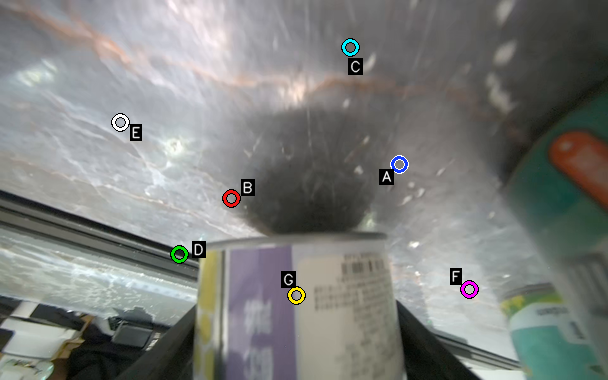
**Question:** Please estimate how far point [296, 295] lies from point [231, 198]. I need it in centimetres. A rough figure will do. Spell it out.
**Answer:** six centimetres

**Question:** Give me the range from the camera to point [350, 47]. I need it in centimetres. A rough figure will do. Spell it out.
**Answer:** five centimetres

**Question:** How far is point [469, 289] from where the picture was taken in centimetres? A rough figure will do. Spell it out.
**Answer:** sixteen centimetres

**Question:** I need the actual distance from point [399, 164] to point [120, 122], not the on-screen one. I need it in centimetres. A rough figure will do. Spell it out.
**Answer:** ten centimetres

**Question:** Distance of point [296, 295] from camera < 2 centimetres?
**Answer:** no

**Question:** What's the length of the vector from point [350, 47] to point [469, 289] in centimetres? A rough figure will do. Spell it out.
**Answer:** nineteen centimetres

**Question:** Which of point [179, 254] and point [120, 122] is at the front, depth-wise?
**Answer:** point [120, 122]

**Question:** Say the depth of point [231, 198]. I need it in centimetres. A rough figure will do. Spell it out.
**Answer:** ten centimetres

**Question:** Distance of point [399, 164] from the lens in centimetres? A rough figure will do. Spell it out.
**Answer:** eight centimetres

